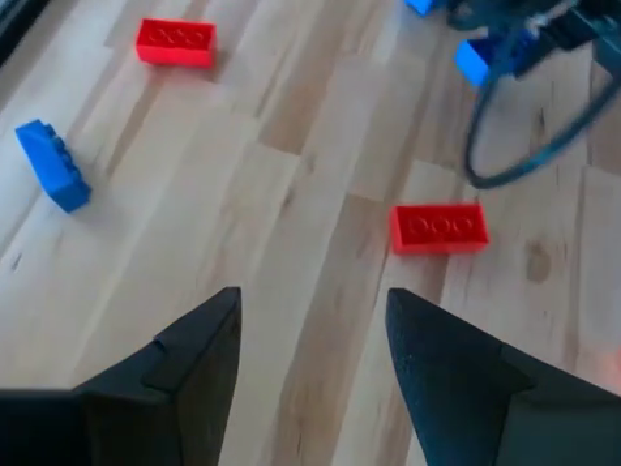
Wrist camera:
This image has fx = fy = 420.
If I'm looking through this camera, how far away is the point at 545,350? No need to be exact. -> It's about 304 mm away.
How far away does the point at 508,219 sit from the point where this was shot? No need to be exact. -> 338 mm or so.
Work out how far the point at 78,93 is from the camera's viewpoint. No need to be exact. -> I'd say 347 mm.
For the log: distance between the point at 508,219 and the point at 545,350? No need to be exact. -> It comes to 99 mm.
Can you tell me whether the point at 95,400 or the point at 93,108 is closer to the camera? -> The nearer one is the point at 95,400.
